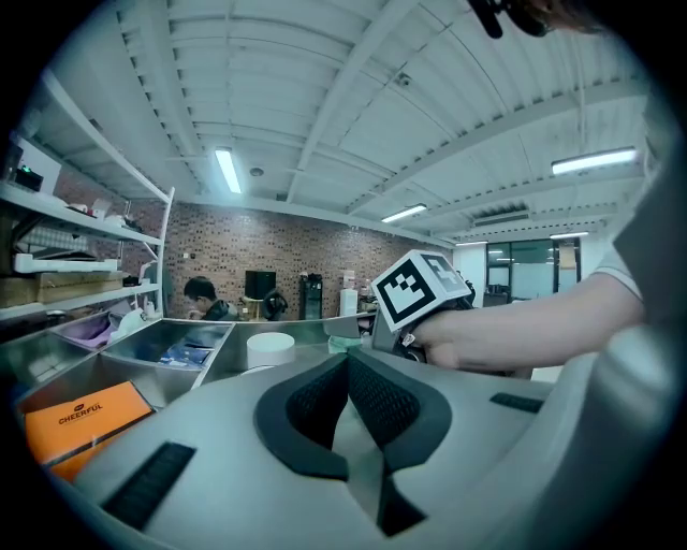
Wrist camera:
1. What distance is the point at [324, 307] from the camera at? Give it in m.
It's 3.690 meters away.
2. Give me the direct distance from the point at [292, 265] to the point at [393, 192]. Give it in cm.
The distance is about 258.6 centimeters.
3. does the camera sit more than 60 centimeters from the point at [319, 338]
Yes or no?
no
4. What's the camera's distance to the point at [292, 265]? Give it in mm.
3355 millimeters, roughly.
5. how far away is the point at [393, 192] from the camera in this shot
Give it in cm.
It's 298.9 centimeters away.
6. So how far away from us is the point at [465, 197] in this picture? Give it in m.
The point at [465, 197] sits about 2.717 meters away.
